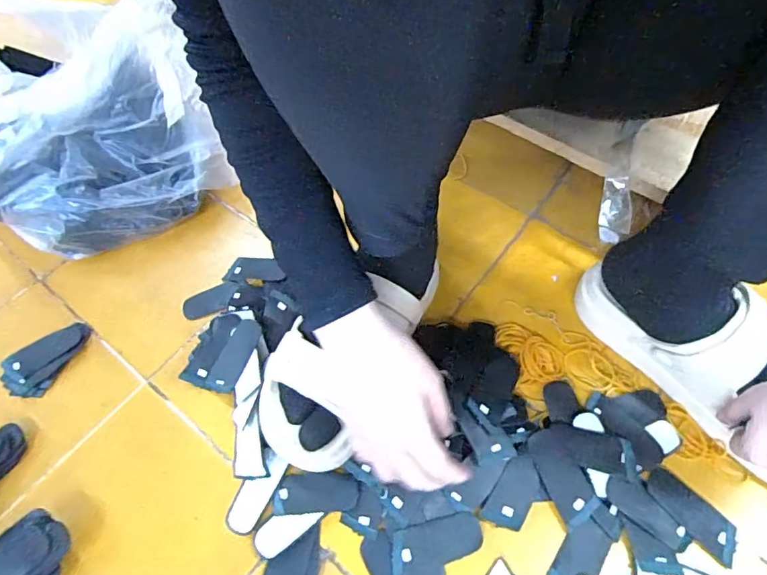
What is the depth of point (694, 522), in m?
0.40
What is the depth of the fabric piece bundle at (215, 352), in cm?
48.3
